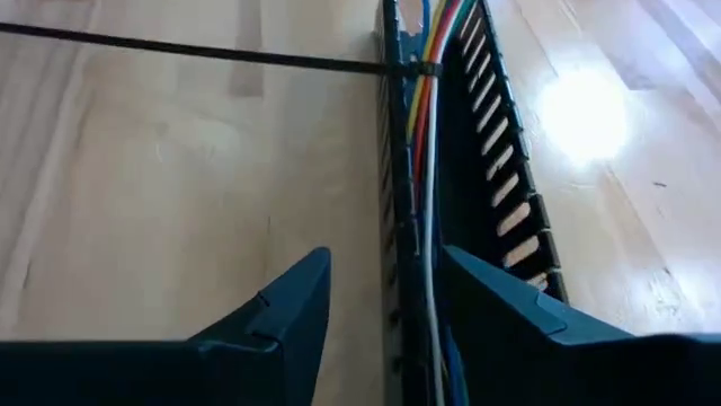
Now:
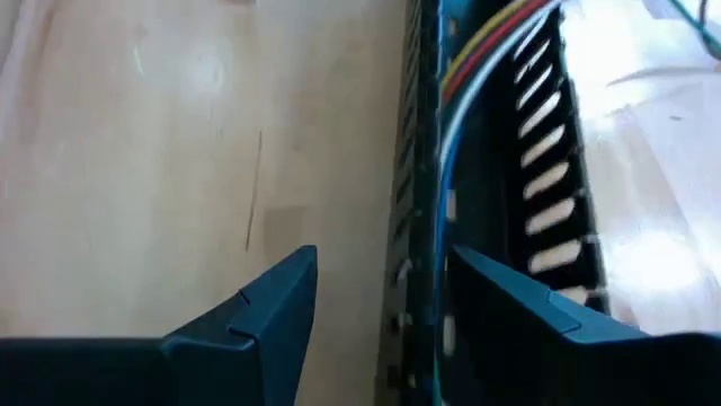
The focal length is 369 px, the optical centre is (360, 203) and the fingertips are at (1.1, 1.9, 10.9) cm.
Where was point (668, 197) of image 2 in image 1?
[652, 251]
